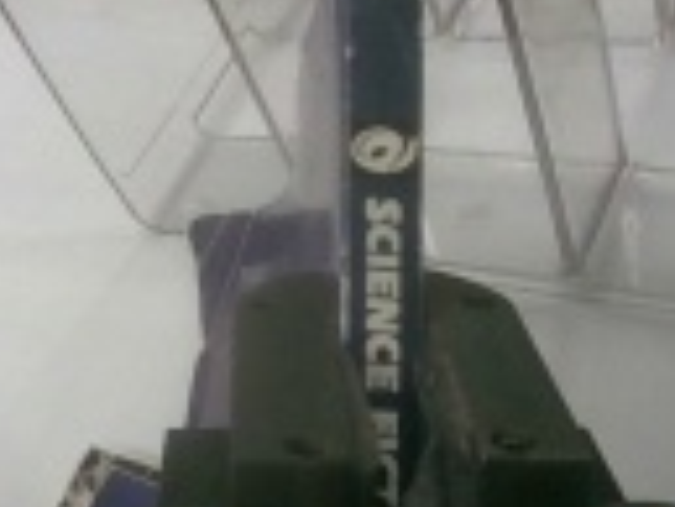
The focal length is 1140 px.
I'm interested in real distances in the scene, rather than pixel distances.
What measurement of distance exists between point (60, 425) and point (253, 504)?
294mm

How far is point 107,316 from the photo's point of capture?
1.251 ft

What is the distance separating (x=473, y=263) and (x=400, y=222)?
0.249 metres

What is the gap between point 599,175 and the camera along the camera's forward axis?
1.065 ft

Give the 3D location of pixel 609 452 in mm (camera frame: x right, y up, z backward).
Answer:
(67, -50, -288)

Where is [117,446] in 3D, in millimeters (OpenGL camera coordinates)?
(-67, -59, -342)

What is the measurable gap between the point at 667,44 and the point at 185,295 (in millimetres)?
177

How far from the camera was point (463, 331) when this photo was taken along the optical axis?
0.095 metres

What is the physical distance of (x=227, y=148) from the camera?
0.416m

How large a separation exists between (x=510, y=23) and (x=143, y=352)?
16.6 centimetres

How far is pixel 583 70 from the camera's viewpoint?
0.996ft

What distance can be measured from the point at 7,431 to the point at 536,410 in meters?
0.308

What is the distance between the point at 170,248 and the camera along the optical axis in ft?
1.287

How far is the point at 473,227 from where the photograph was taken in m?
0.351

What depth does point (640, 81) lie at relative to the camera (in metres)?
0.373

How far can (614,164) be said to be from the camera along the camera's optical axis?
13.22 inches

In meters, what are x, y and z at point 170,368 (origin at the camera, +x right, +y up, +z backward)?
(-0.053, -0.036, -0.356)
